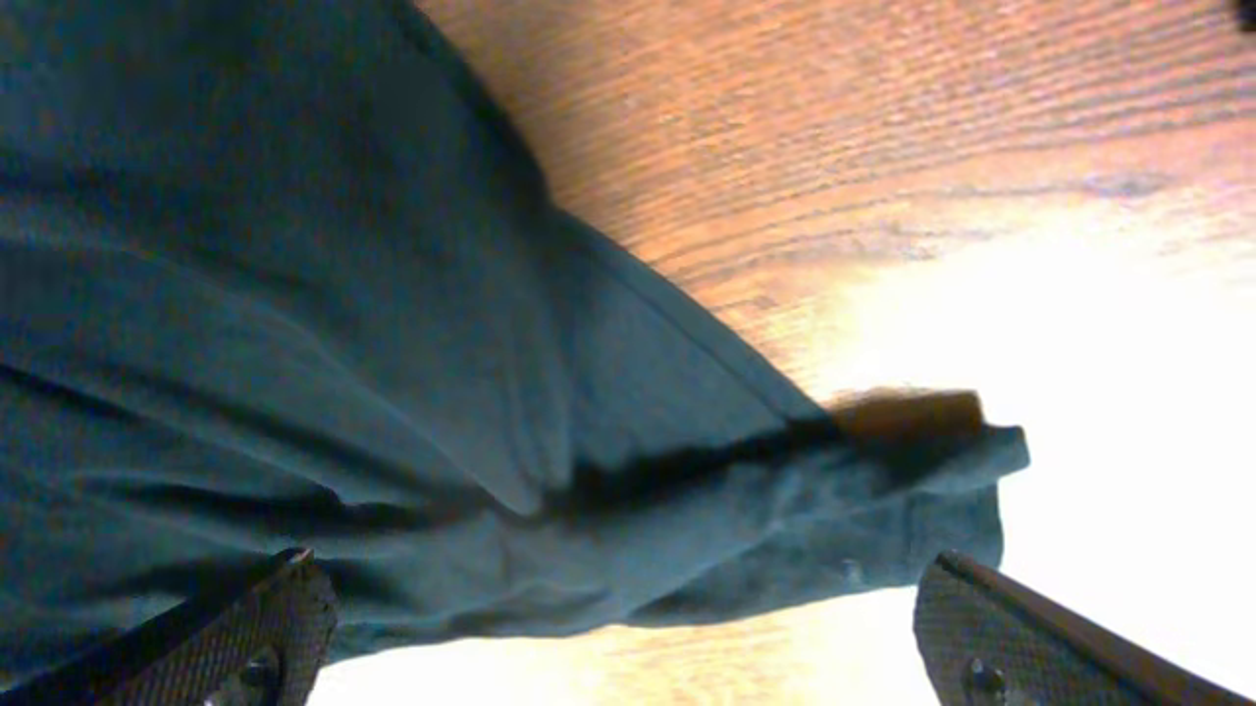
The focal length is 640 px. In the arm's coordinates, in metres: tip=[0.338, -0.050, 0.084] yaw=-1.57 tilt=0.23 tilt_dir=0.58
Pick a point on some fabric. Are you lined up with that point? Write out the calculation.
Fabric: at (346, 361)
Spot straight below the gripper: (665, 398)
Offset right in the picture: about -0.096 m
Offset up in the picture: about 0.007 m
Picture right, in the arm's axes = (cos(yaw), sin(yaw)) = (cos(-1.57), sin(-1.57)) = (0.001, -1.000)
Picture up, in the arm's axes = (-sin(yaw), cos(yaw)) = (1.000, 0.001)
Move = offset right * picture right + offset up * picture up = -0.096 * (0.001, -1.000) + 0.007 * (1.000, 0.001) = (0.007, 0.096) m
Target = tip + move = (0.338, -0.050) + (0.007, 0.096) = (0.345, 0.046) m
Length of the move = sqrt(0.007^2 + 0.096^2) = 0.096 m
Lined up (within 0.02 m)? 0.096 >= 0.02, so no
